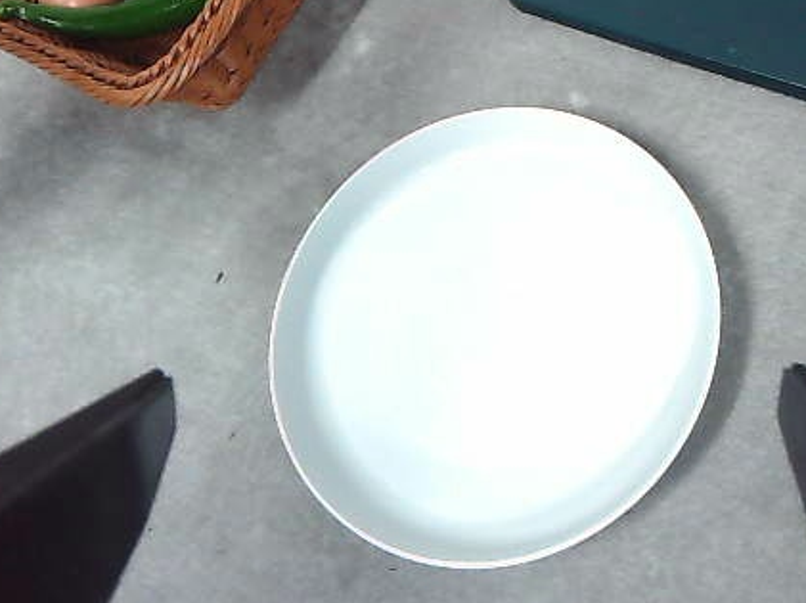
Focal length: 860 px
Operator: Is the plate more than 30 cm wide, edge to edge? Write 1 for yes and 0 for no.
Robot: 0
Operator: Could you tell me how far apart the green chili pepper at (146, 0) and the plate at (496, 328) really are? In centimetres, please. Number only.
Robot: 26.7
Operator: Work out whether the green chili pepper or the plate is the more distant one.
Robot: green chili pepper
